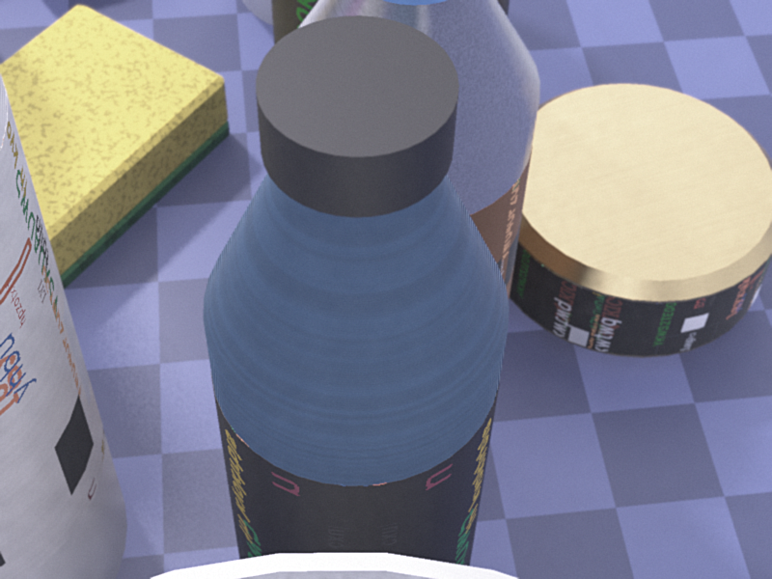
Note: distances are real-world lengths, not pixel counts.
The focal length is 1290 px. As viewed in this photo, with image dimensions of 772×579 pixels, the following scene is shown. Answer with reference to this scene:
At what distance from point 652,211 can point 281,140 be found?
0.202m

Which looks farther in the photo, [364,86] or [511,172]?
[511,172]

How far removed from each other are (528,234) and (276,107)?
7.23 inches

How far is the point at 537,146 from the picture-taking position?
14.96 inches

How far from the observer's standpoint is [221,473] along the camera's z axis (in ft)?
1.150

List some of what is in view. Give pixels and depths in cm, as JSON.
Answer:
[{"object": "sponge", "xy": [107, 128], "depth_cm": 39.3}]

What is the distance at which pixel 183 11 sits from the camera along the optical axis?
466mm

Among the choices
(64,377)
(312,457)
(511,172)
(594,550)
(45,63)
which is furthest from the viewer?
(45,63)

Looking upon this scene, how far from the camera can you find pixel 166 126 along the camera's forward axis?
395 millimetres

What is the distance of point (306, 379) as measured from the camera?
212mm

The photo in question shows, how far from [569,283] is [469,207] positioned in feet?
0.260

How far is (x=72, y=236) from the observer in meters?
0.377

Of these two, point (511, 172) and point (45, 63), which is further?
point (45, 63)

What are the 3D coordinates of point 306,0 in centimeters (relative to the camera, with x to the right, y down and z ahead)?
(-2.0, -7.4, 32.9)

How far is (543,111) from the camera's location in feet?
1.276

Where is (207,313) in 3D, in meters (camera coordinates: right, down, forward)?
(-0.031, 0.004, 0.228)

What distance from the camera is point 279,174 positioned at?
19.2cm

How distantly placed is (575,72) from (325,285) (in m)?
0.270
